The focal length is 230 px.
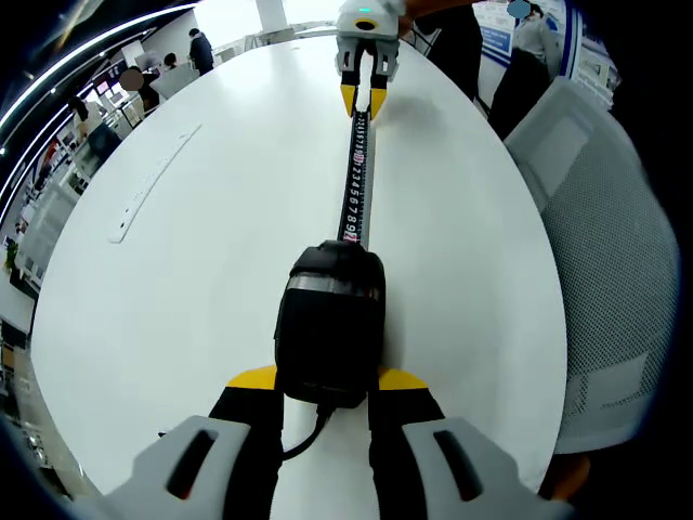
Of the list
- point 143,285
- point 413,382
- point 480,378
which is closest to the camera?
point 413,382

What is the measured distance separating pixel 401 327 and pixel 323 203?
0.444ft

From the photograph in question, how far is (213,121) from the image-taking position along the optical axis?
0.360 metres

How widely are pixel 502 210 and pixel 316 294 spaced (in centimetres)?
23.5

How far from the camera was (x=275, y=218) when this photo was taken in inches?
8.43

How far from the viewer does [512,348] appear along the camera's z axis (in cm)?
13.9

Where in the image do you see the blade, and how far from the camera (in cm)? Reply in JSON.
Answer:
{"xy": [357, 173], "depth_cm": 22.4}

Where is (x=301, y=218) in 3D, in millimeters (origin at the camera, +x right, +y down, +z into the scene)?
(-33, -42, 212)

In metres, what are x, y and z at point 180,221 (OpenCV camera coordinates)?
(-0.191, -0.051, 0.230)

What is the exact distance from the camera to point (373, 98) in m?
0.242

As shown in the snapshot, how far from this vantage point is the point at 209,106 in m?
0.425

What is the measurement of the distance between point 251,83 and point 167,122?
11.11 inches

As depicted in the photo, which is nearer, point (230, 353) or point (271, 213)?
point (230, 353)

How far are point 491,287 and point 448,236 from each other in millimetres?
61

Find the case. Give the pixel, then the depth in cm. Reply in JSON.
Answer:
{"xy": [328, 321], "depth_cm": 8.1}

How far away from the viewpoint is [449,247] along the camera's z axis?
0.186m

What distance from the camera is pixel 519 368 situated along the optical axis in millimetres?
130

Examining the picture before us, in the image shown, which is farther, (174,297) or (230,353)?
(174,297)

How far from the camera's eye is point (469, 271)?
174mm
